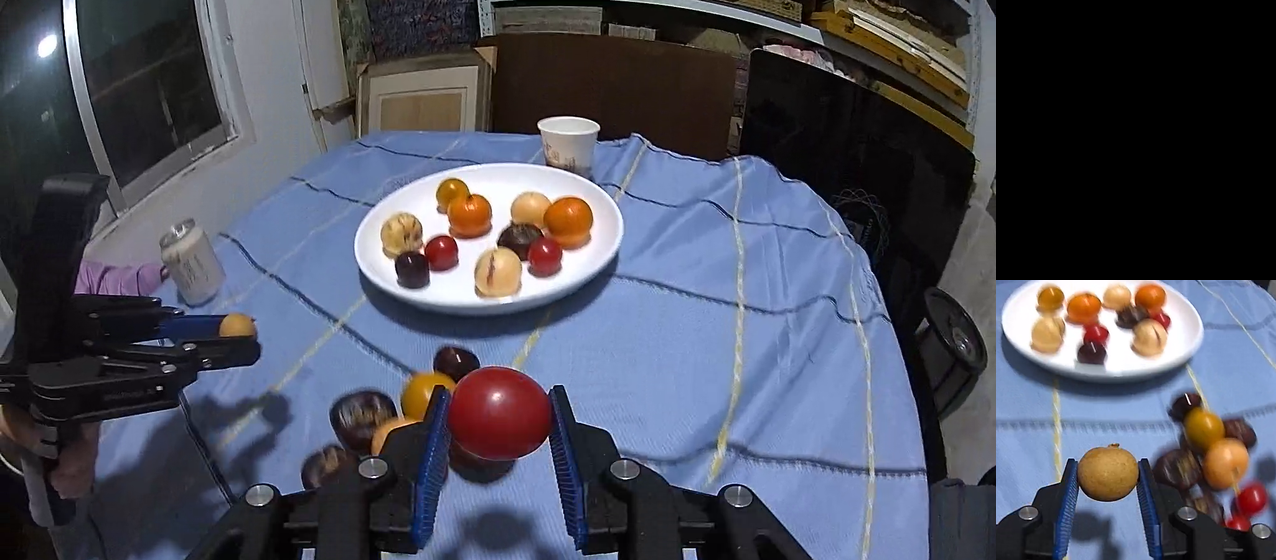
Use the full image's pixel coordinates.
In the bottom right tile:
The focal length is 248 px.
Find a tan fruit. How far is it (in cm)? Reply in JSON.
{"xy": [1107, 473], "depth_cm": 10.6}
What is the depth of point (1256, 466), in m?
0.215
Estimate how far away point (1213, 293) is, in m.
0.440
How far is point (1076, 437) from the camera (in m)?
0.221
